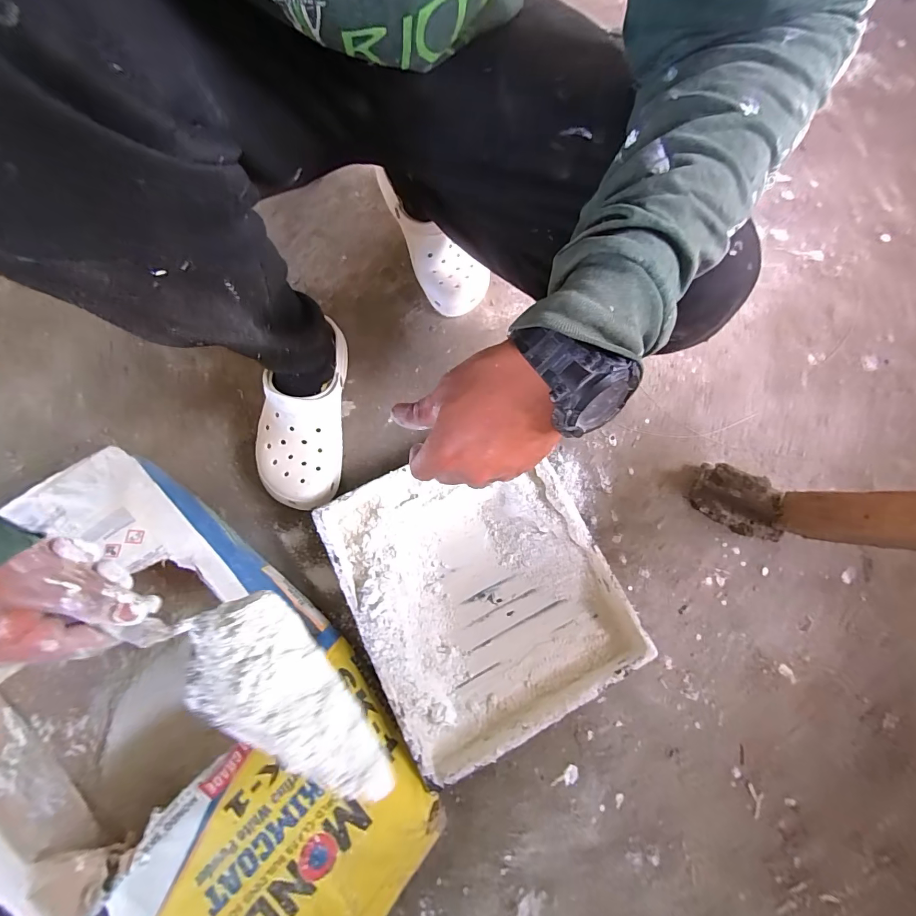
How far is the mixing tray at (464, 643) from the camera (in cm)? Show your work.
Edges: (404, 465), (544, 729)
Real span: about 37.2 cm
Span in the image = sqrt((544 - 404)^2 + (729 - 465)^2) = 299 px
Focal length: about 400 px
Distance = focal length * real span / span in the image = 400 * 37.2 / 299 = 49.8 cm
